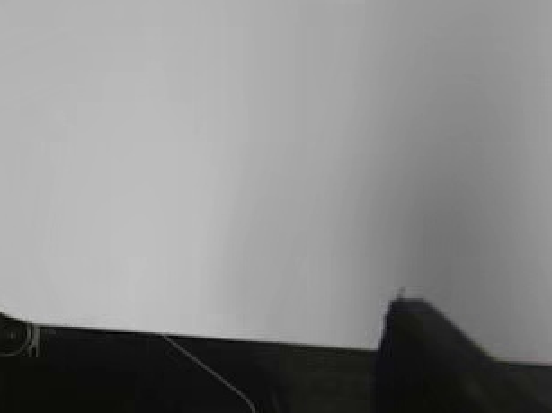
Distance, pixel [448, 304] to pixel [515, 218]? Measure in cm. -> Approximately 3.8 centimetres
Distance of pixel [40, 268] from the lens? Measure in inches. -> Approximately 12.9 inches
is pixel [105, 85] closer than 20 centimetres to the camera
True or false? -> False
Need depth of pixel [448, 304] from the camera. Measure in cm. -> Approximately 32.2 centimetres
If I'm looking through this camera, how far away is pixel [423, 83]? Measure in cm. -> Approximately 31.9 centimetres
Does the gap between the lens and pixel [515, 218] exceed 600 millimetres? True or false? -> False
